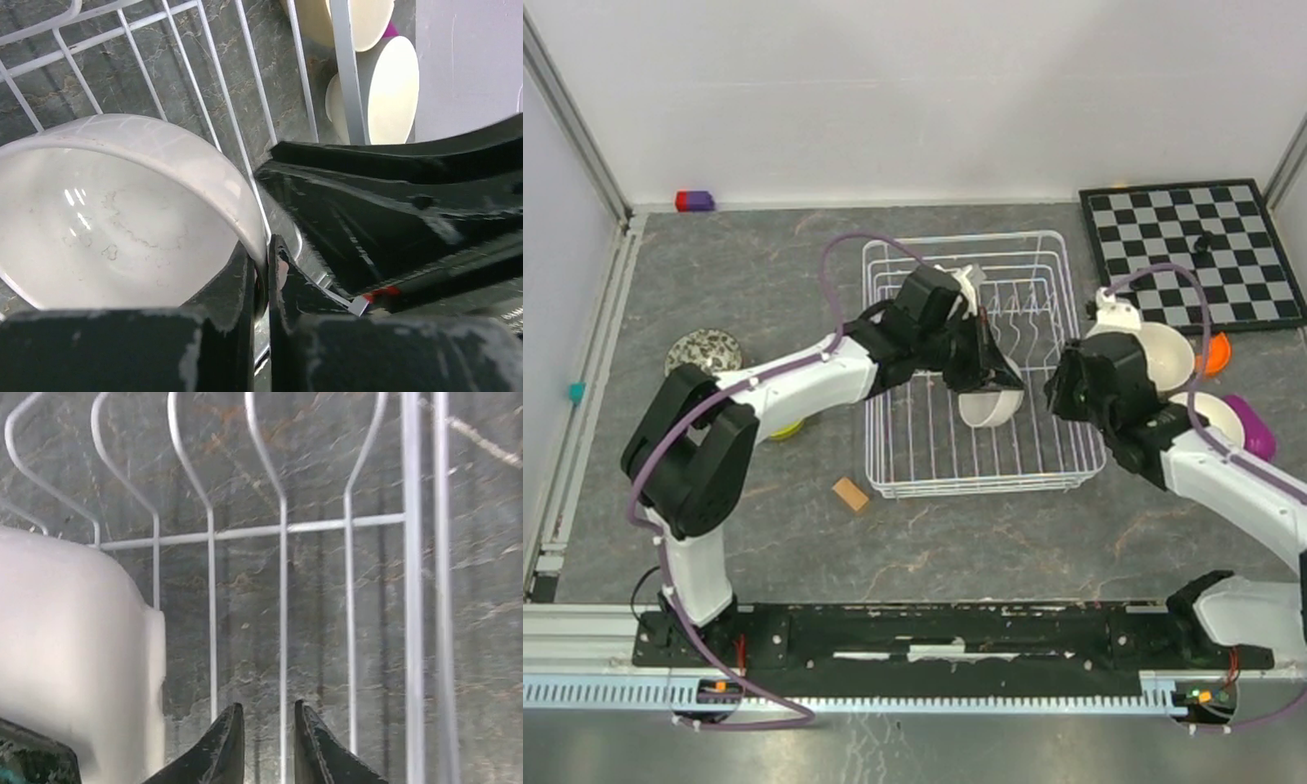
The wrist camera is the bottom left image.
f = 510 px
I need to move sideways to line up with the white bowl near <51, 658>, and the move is 6 cm left.
